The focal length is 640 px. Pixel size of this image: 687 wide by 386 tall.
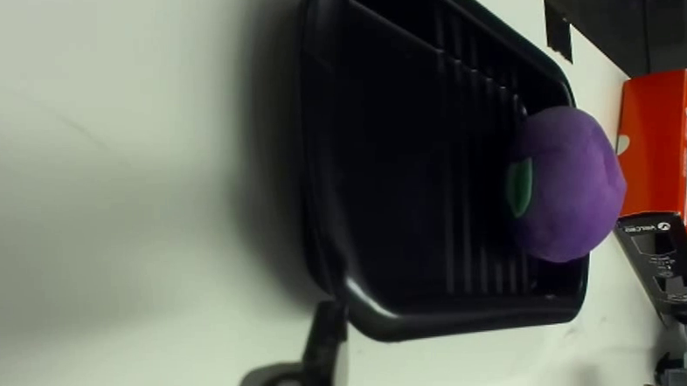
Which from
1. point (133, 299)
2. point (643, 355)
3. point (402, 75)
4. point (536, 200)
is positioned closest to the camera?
point (133, 299)

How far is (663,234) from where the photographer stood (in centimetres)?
50.2

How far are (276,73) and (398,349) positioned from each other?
122 millimetres

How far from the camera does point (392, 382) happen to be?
0.259 m

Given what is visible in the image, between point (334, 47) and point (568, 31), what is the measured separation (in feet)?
1.067

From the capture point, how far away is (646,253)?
1.734 ft

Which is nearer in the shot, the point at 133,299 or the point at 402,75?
the point at 133,299

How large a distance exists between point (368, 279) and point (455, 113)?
0.461ft

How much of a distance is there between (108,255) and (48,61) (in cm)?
5.0

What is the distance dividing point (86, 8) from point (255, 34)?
0.198 ft

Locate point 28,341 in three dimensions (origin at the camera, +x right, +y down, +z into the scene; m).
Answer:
(-0.073, 0.035, 0.154)

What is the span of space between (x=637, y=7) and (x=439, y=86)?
4.072 meters

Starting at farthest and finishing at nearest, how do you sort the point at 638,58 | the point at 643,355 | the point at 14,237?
the point at 638,58
the point at 643,355
the point at 14,237

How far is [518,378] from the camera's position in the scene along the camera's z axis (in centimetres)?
34.9

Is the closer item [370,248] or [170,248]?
[170,248]

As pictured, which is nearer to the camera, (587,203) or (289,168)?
(289,168)

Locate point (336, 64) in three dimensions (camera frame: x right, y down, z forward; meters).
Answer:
(-0.002, -0.042, 0.215)

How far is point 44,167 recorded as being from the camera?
0.163 m

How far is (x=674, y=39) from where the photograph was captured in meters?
3.878

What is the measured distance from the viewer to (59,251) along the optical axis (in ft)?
0.533

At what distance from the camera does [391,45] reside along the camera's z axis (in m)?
0.283

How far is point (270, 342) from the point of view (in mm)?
211

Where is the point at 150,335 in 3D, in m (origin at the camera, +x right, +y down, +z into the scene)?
(-0.053, 0.039, 0.178)
